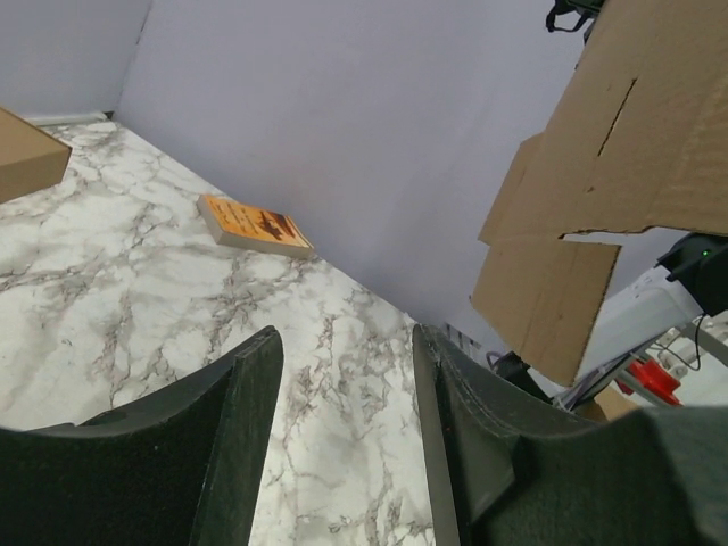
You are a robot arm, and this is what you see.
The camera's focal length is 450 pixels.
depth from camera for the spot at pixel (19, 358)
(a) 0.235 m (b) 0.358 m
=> b
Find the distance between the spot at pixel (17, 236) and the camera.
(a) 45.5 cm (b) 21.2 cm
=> a
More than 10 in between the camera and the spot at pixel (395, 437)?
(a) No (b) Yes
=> b
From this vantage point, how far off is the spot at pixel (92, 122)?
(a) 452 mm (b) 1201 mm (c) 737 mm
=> c
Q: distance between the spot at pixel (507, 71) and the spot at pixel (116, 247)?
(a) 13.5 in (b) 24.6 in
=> b
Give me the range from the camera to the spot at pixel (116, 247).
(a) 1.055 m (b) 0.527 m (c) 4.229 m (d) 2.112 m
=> b
